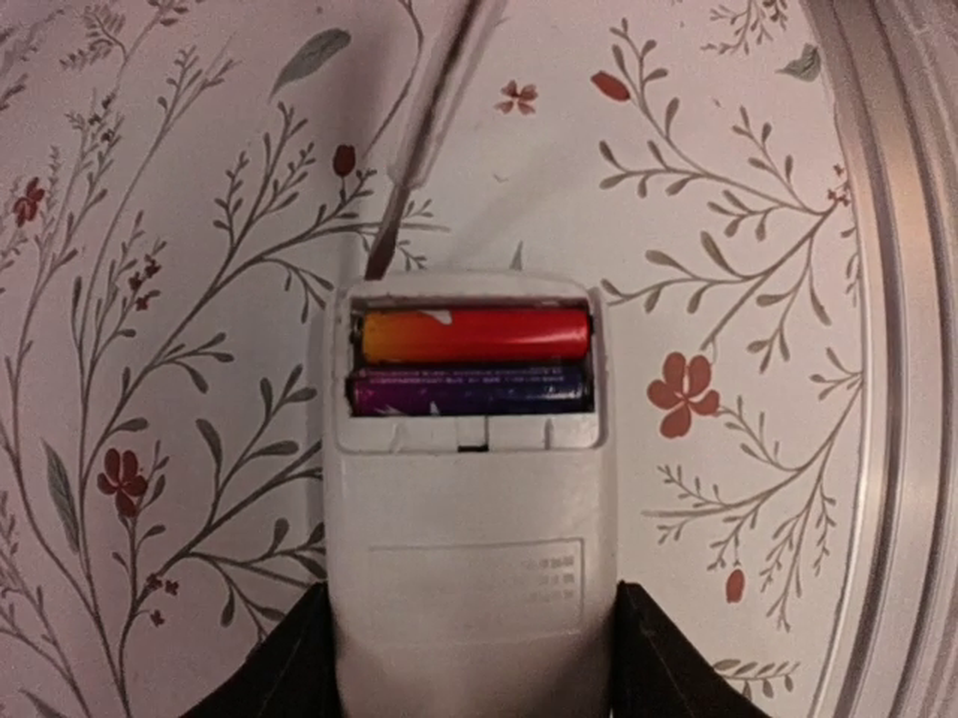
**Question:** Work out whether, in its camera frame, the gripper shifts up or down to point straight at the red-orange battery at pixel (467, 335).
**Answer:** Up

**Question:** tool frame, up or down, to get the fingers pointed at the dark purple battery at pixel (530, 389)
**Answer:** Up

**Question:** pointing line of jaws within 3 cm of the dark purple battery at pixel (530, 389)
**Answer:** No

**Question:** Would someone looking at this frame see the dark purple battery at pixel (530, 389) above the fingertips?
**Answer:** Yes

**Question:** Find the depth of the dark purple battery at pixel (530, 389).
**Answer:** About 9.1 cm

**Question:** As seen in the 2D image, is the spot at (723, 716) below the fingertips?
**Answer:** Yes

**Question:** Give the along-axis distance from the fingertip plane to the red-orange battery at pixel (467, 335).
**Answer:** About 2.2 cm

